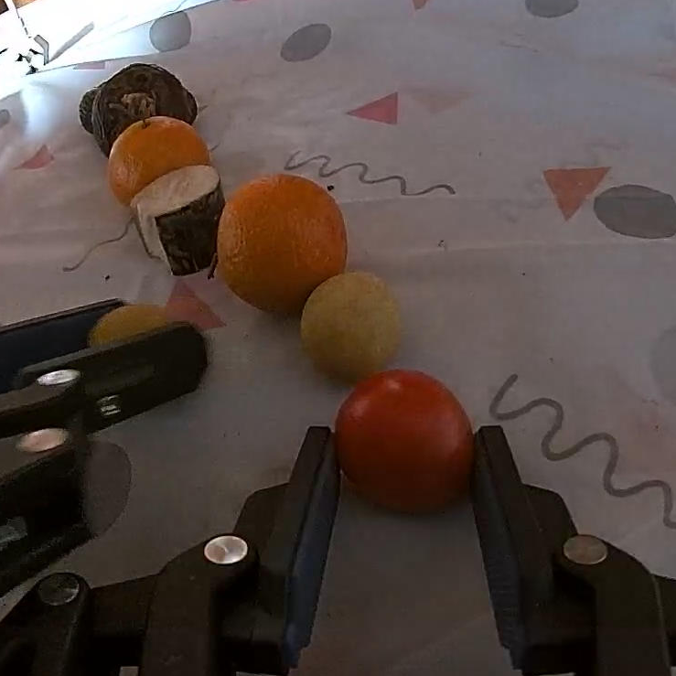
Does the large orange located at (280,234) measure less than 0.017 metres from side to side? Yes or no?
No
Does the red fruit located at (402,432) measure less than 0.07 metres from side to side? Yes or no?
Yes
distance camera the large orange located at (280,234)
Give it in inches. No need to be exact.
About 6 inches
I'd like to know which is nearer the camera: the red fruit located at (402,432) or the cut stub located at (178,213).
The red fruit
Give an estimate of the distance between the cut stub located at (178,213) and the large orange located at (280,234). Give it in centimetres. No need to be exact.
About 4 centimetres
